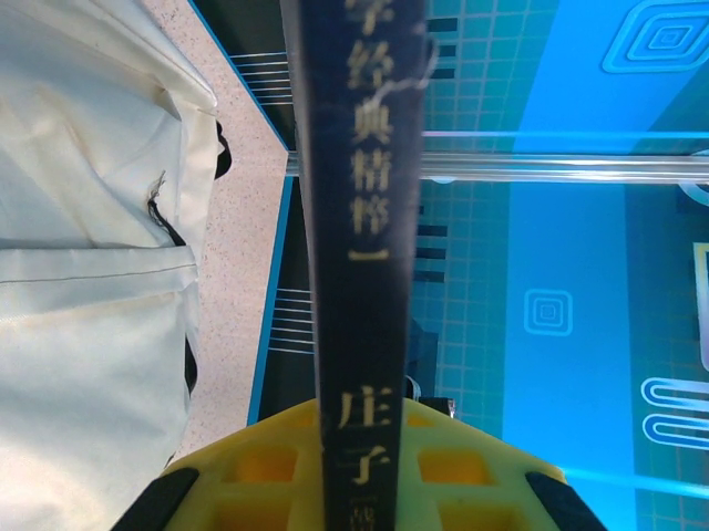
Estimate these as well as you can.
[request] The surface at column 98, row 498 is how far from the surface at column 267, row 382 in cm? Round it. Digits only.
[reply] 48
[request] closer one? the surface at column 110, row 383 / the surface at column 451, row 308
[reply] surface at column 110, row 383
[request] Guess how far the surface at column 24, row 341 is from the lens. Report lengths in cm. Round it. Digits only.
[reply] 26
[request] Give me the depth of the surface at column 494, row 42. Report lengths in cm. Round it. Digits only.
[reply] 53
[request] Would the surface at column 267, row 382 be more than 100 centimeters from the camera in this shot? Reply YES or NO.
[reply] NO.
[request] At what distance from the camera does the surface at column 98, row 498 appear in cm? Round it. Digits only.
[reply] 30
[request] Quick one: depth of the surface at column 543, row 449 in cm? Round it. Digits only.
[reply] 67
[request] Estimate, in the real 3D scene, the distance from the surface at column 24, row 341 to the surface at column 543, row 449. Report lengths in cm. Round it. Digits only.
[reply] 68
